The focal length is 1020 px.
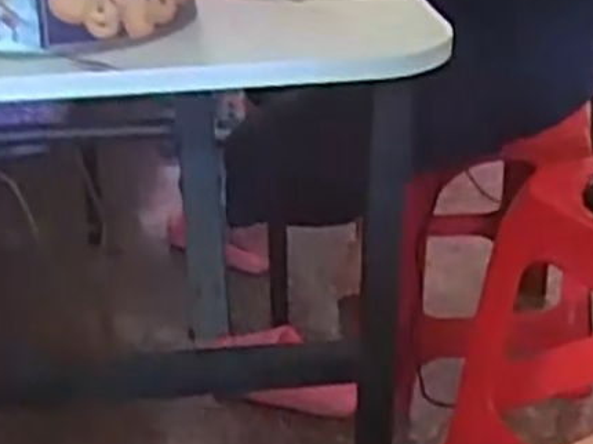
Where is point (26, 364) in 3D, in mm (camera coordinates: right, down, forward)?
(-536, 284, 2034)

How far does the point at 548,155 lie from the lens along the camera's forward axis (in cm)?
129.1

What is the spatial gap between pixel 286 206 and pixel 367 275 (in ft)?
0.658

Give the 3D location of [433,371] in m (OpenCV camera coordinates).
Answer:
(0.188, 0.205, 1.405)

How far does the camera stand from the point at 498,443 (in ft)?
3.829

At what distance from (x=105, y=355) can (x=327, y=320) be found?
24.59 inches

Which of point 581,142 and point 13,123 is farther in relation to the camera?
point 581,142

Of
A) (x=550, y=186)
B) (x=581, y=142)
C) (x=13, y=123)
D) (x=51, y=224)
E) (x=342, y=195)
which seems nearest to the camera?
(x=13, y=123)

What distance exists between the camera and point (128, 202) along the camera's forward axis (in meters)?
1.811

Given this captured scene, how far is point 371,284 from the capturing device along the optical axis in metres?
1.350

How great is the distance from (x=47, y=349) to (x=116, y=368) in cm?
14.4

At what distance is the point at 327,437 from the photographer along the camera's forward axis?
4.451 ft

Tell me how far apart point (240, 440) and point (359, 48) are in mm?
759

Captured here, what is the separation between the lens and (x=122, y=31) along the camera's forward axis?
0.628m

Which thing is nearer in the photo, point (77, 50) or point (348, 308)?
point (77, 50)

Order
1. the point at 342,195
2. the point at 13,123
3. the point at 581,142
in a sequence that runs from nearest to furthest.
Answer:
the point at 13,123 < the point at 342,195 < the point at 581,142

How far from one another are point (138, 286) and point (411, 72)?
1.399 m

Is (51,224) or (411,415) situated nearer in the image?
(411,415)

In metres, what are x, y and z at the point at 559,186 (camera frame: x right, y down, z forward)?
(0.250, -0.033, 0.976)

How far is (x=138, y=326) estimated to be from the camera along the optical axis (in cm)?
203.4

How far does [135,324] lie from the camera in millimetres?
2027

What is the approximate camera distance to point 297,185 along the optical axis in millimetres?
1140

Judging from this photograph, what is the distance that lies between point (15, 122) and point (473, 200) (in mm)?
1054
